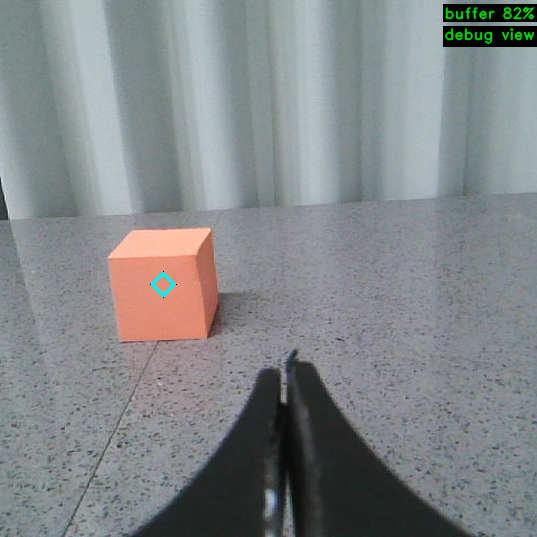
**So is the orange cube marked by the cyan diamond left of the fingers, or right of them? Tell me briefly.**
The orange cube marked by the cyan diamond? left.

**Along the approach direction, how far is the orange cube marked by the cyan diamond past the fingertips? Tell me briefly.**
0.237 m or so.

